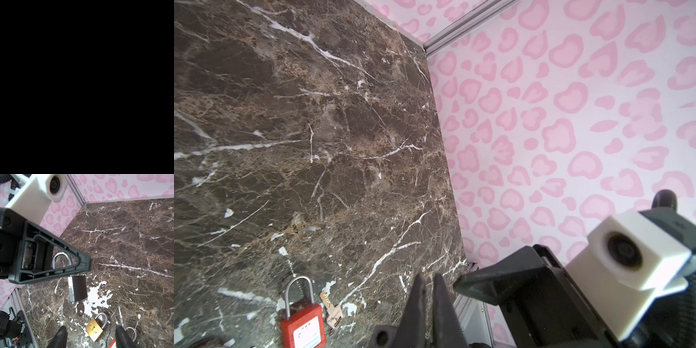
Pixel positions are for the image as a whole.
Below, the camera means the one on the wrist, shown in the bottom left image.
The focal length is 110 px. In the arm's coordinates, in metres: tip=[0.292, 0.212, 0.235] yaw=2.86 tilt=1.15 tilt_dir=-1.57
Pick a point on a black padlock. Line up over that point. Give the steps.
Black padlock: at (78, 288)
Going straight down, the gripper lands at: (138, 342)
Offset right in the picture ~ -0.018 m
Offset up in the picture ~ 0.046 m
Picture right, in the arm's axes = (cos(yaw), sin(yaw)) = (cos(2.86), sin(2.86)) = (-0.961, 0.278)
Picture up, in the arm's axes = (-sin(yaw), cos(yaw)) = (-0.278, -0.961)
Move = offset right * picture right + offset up * picture up = -0.018 * (-0.961, 0.278) + 0.046 * (-0.278, -0.961) = (0.005, -0.049) m
New position = tip + move = (0.292, 0.212) + (0.005, -0.049) = (0.297, 0.163) m
Length of the move = sqrt(0.005**2 + (-0.049)**2) = 0.049 m
Lined up before the move (within 0.02 m)? 0.049 >= 0.02, so no
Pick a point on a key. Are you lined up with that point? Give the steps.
Key: at (79, 311)
Going straight down, the gripper lands at: (138, 342)
Offset right in the picture ~ -0.170 m
Offset up in the picture ~ 0.089 m
Picture right, in the arm's axes = (cos(yaw), sin(yaw)) = (cos(2.86), sin(2.86)) = (-0.961, 0.278)
Picture up, in the arm's axes = (-sin(yaw), cos(yaw)) = (-0.278, -0.961)
Move = offset right * picture right + offset up * picture up = -0.170 * (-0.961, 0.278) + 0.089 * (-0.278, -0.961) = (0.139, -0.133) m
New position = tip + move = (0.292, 0.212) + (0.139, -0.133) = (0.431, 0.079) m
Length of the move = sqrt(0.139**2 + (-0.133)**2) = 0.192 m
Lined up (within 0.02 m)? 0.192 >= 0.02, so no
